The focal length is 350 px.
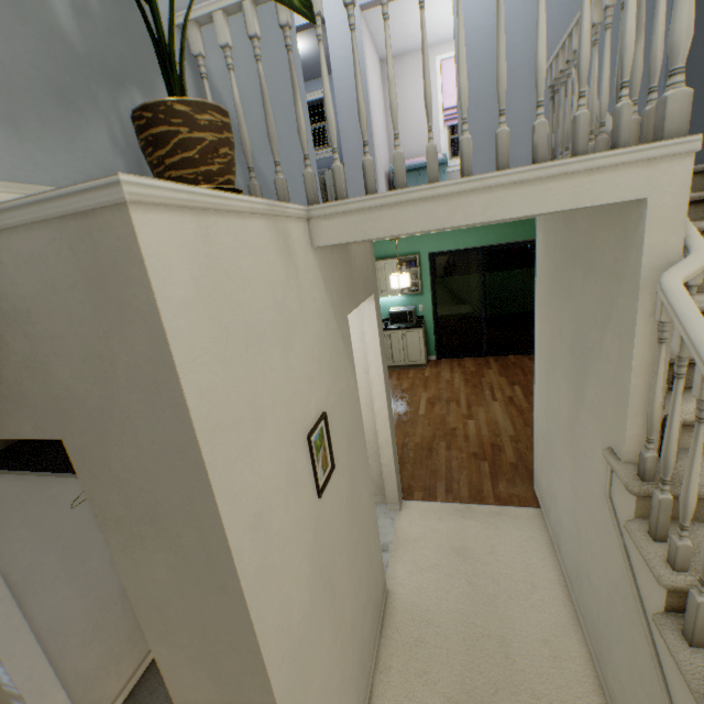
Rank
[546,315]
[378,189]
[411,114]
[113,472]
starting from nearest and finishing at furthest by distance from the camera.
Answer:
1. [113,472]
2. [546,315]
3. [378,189]
4. [411,114]

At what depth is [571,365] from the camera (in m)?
2.13

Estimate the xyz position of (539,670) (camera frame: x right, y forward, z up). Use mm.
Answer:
(1089, 2043, -1848)

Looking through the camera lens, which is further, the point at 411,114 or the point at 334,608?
the point at 411,114

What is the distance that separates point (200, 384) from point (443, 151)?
6164 millimetres

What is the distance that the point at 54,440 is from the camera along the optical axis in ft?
5.54

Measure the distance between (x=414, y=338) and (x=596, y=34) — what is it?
520cm

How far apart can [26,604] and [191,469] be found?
70.2 inches

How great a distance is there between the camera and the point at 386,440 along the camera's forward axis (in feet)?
10.5

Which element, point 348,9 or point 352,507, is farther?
point 352,507

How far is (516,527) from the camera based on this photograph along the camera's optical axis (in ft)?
9.91

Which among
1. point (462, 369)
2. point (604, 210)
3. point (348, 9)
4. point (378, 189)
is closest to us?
point (348, 9)

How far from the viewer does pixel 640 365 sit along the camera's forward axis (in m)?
1.40

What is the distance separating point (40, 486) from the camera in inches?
71.7

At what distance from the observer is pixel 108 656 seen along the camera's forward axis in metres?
2.11

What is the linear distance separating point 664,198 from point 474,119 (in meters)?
3.04

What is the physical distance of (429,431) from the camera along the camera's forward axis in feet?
15.4

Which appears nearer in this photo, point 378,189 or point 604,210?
point 604,210

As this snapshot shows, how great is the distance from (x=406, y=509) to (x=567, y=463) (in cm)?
160

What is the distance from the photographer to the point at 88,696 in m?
1.99

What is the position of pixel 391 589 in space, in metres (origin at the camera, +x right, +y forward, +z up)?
(0.29, 2.64, -1.78)

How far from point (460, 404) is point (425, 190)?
4373 mm

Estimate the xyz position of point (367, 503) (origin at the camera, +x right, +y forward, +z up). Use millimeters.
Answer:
(103, 2264, -973)
